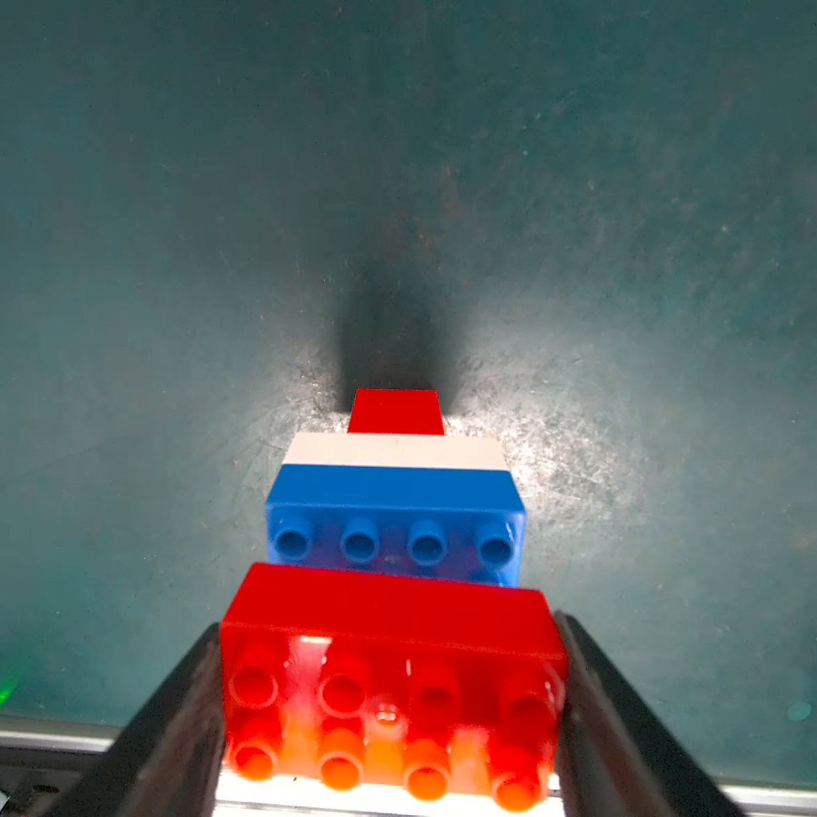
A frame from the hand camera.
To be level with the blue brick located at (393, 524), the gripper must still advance 2.2 centimetres.
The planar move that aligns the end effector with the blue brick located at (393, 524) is 0.2 centimetres right and 1.4 centimetres up.
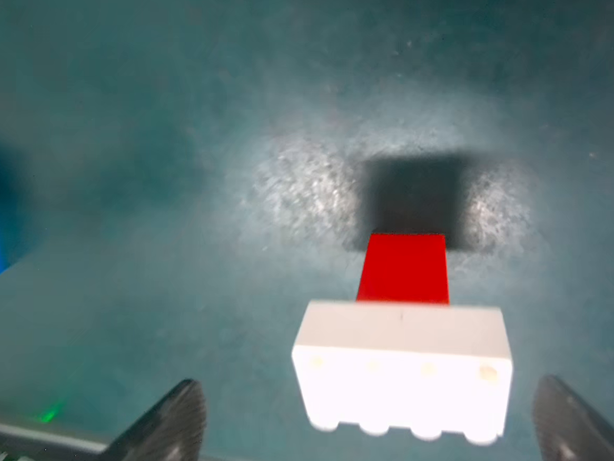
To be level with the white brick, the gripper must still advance 1.2 centimetres.
